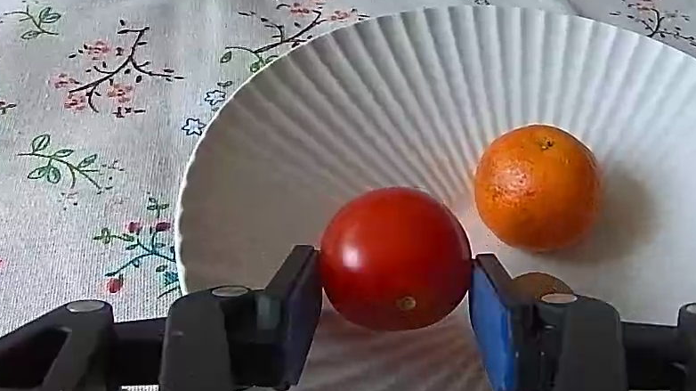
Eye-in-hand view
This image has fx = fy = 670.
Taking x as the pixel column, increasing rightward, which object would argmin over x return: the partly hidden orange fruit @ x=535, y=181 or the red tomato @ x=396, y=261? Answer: the red tomato
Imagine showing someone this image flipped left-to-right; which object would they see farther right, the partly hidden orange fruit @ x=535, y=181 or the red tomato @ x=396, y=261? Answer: the red tomato
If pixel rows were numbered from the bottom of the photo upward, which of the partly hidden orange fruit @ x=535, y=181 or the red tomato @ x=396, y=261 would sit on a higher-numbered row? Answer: the partly hidden orange fruit
